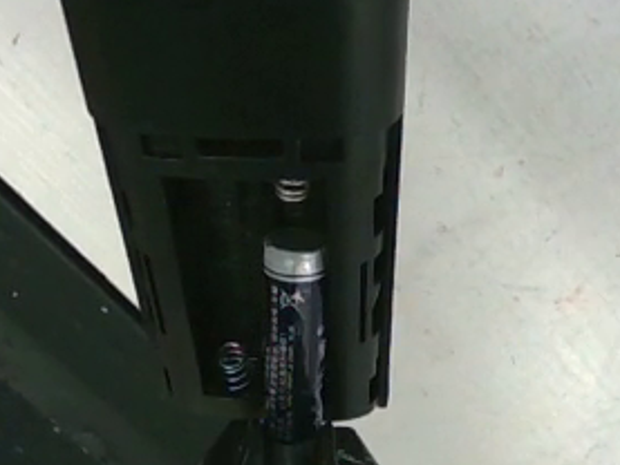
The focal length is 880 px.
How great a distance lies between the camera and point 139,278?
13.1 centimetres

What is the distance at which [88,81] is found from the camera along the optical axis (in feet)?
0.352

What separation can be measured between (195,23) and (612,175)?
0.718 ft

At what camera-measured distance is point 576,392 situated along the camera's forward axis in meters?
0.323

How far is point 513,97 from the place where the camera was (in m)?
0.280

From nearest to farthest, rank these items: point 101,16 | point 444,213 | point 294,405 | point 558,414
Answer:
point 101,16, point 294,405, point 444,213, point 558,414

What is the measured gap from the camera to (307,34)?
0.098m

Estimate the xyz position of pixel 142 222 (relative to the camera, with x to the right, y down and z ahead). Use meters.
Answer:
(-0.023, -0.001, 0.121)

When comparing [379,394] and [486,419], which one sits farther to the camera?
[486,419]

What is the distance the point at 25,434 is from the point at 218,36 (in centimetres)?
29.9

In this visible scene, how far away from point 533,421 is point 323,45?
10.34 inches

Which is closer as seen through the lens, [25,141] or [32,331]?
[25,141]

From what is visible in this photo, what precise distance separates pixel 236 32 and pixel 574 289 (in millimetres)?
234

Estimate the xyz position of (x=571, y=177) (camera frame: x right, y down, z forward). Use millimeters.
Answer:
(85, -17, 289)

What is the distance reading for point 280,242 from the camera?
12.1cm

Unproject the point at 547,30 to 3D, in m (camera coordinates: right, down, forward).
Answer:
(0.071, -0.060, 0.271)

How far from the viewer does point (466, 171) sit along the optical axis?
292 mm

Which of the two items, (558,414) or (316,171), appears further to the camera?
(558,414)

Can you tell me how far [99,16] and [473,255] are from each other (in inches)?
8.76

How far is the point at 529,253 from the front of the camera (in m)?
0.302

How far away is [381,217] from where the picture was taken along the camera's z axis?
0.120m

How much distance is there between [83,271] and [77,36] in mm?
232

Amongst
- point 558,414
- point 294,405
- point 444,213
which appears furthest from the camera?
point 558,414
